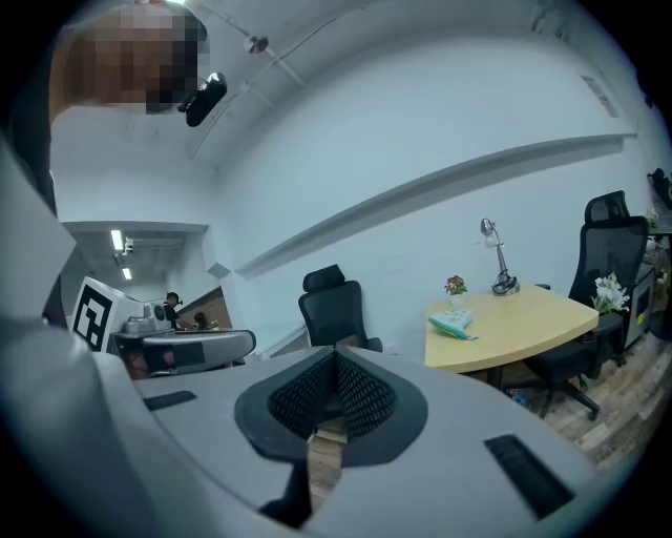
Checking the surface at x=383, y=247 against the surface at x=249, y=170, the one with less depth is the surface at x=383, y=247.
The z-distance from the camera to the surface at x=326, y=188 is 3.8 ft.
The z-distance from the camera to the surface at x=424, y=294 is 3.4 ft.
In camera coordinates, the surface at x=303, y=315 has a depth of 4.2 ft.
The estimated depth of the surface at x=206, y=245 from the camera is 5.7 ft.
In the real scene, the surface at x=303, y=315 and the surface at x=233, y=303 are separated by 3.8 ft, point to point.
From where the picture was taken, the surface at x=233, y=303 is about 5.9 ft away.
